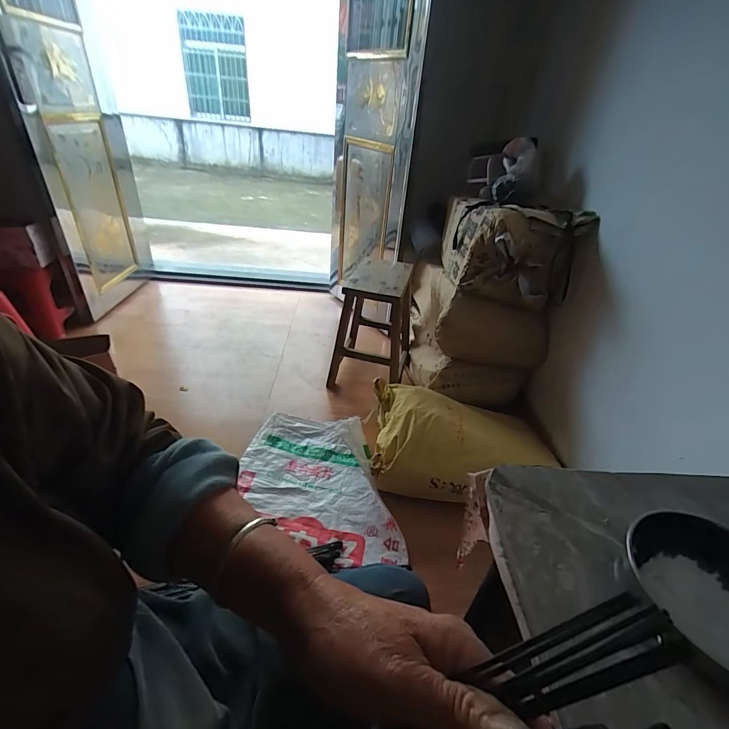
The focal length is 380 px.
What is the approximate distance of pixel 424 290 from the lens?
2013mm

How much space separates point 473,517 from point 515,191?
1.330 metres

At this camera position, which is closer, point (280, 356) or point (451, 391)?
point (451, 391)

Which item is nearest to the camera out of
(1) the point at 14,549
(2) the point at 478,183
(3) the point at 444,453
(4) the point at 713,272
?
(1) the point at 14,549

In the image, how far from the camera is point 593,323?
1400 millimetres

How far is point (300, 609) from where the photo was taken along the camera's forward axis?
0.204 meters

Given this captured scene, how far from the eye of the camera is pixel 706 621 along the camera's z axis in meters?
0.302

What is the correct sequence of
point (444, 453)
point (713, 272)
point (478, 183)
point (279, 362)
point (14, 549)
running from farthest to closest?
point (279, 362)
point (478, 183)
point (713, 272)
point (444, 453)
point (14, 549)

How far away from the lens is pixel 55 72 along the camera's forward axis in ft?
5.594

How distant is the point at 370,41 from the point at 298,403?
1.940 metres

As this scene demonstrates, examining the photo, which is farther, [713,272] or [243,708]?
[713,272]

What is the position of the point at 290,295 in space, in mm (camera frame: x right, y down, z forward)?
(-522, -490, 2732)

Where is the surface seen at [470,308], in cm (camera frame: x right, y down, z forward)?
(40.3, -21.2, 146.5)

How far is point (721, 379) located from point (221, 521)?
1.823 metres

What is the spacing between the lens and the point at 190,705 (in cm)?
31.9

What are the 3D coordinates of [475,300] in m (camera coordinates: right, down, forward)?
(0.418, -0.242, 1.446)

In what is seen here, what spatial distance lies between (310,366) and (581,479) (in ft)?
5.388

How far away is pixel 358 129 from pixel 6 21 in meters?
1.437

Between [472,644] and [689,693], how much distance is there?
0.676 ft

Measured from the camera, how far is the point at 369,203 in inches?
95.04

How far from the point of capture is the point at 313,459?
4.692ft

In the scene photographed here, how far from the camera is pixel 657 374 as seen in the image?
1448 mm
